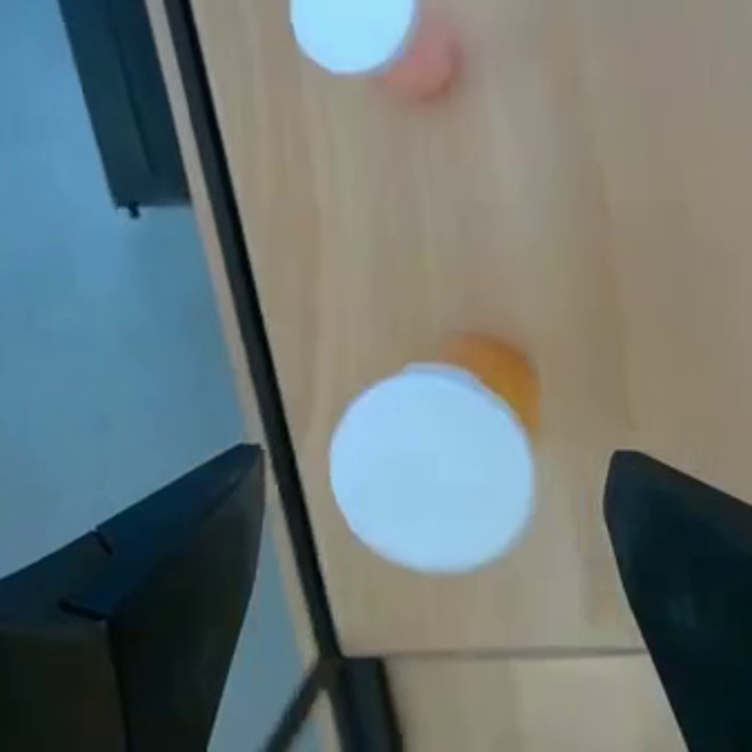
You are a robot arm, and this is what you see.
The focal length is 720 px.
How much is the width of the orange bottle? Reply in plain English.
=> The orange bottle is approximately 0.043 m in width.
